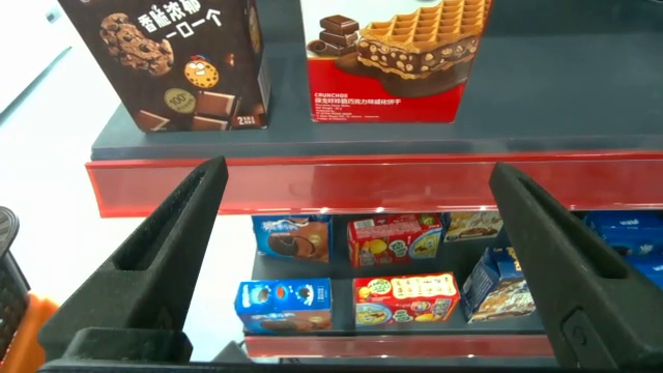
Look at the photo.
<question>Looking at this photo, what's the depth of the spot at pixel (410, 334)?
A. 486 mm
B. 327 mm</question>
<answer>A</answer>
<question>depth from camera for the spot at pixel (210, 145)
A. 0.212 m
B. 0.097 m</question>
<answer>A</answer>
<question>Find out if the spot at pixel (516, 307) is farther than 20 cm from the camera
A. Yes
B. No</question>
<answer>A</answer>
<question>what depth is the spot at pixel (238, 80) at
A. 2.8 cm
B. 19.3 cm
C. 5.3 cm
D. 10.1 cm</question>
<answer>B</answer>
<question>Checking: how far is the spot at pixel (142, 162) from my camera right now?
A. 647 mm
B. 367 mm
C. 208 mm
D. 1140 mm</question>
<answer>C</answer>
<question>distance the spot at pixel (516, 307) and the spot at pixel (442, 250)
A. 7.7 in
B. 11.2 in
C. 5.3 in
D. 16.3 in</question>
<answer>C</answer>
